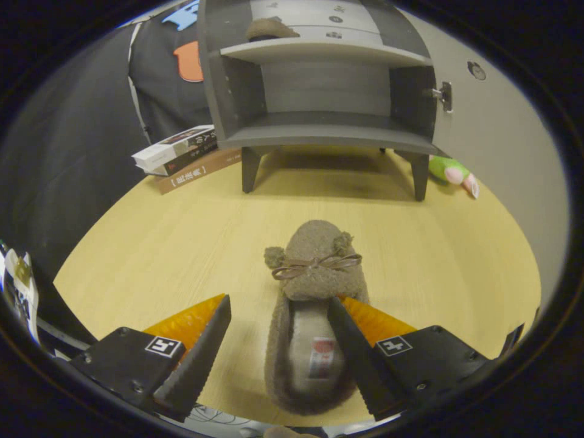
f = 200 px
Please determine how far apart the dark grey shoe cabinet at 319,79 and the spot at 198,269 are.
roughly 57.8 centimetres
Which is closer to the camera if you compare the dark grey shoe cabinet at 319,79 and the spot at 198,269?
the spot at 198,269
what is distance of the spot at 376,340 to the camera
roughly 7.8 centimetres
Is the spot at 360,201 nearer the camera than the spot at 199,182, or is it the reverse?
the spot at 360,201
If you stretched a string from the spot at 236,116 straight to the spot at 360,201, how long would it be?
roughly 28.8 centimetres
